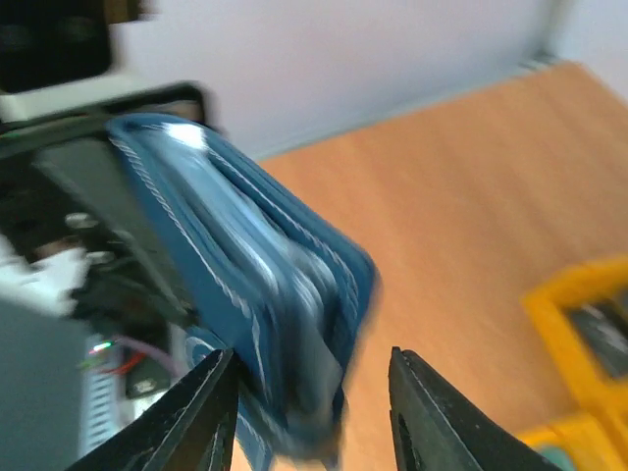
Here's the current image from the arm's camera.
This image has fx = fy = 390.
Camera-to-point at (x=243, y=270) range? Around 8.3 cm.
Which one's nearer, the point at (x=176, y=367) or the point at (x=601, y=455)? The point at (x=601, y=455).
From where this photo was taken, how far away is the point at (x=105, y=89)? Around 16.2 cm.
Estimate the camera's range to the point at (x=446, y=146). Around 61.2 cm.
